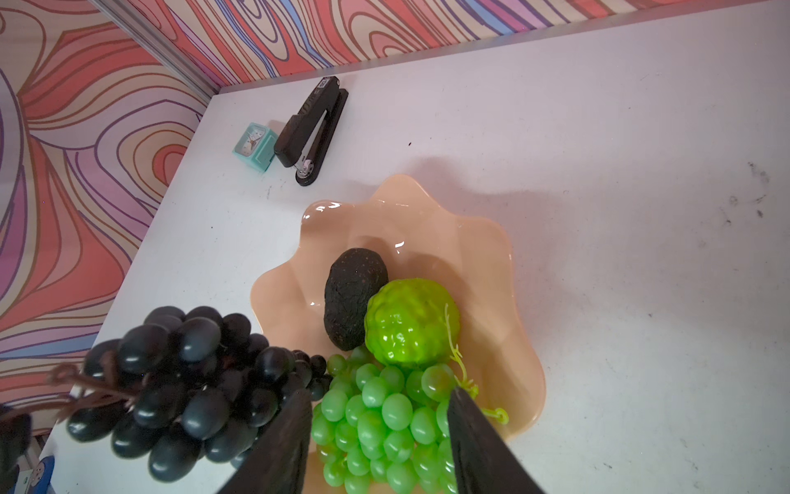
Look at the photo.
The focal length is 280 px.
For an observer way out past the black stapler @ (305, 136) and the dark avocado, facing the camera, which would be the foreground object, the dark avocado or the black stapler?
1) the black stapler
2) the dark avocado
1) the black stapler
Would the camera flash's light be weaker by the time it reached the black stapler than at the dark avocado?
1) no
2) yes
2) yes
